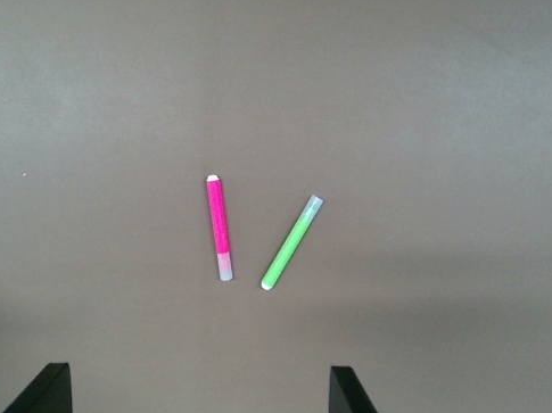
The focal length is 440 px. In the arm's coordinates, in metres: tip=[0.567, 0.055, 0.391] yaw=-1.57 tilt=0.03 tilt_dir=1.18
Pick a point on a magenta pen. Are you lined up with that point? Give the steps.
Magenta pen: at (220, 229)
Where the gripper would land: (232, 231)
Error right in the picture ≈ -0.014 m
Error up in the picture ≈ 0.005 m
Picture right, in the arm's axes = (cos(yaw), sin(yaw)) = (cos(-1.57), sin(-1.57)) = (0.001, -1.000)
Picture up, in the arm's axes = (-sin(yaw), cos(yaw)) = (1.000, 0.001)
Move = error right × picture right + error up × picture up = -0.014 × (0.001, -1.000) + 0.005 × (1.000, 0.001) = (0.005, 0.014) m
Target = tip + move = (0.567, 0.055) + (0.005, 0.014) = (0.572, 0.069) m
Length of the move = √(0.005² + 0.014²) = 0.015 m
Lined up (within 0.02 m)? 0.015 < 0.02, so yes
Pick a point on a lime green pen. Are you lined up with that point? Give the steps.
Lime green pen: at (293, 241)
Where the gripper would land: (232, 231)
Error right in the picture ≈ 0.076 m
Error up in the picture ≈ -0.013 m
Picture right, in the arm's axes = (cos(yaw), sin(yaw)) = (cos(-1.57), sin(-1.57)) = (0.001, -1.000)
Picture up, in the arm's axes = (-sin(yaw), cos(yaw)) = (1.000, 0.001)
Move = error right × picture right + error up × picture up = 0.076 × (0.001, -1.000) + (-0.013) × (1.000, 0.001) = (-0.013, -0.076) m
Target = tip + move = (0.567, 0.055) + (-0.013, -0.076) = (0.554, -0.021) m
Length of the move = √((-0.013)² + (-0.076)²) = 0.077 m
Lined up (within 0.02 m)? 0.077 ≥ 0.02, so no
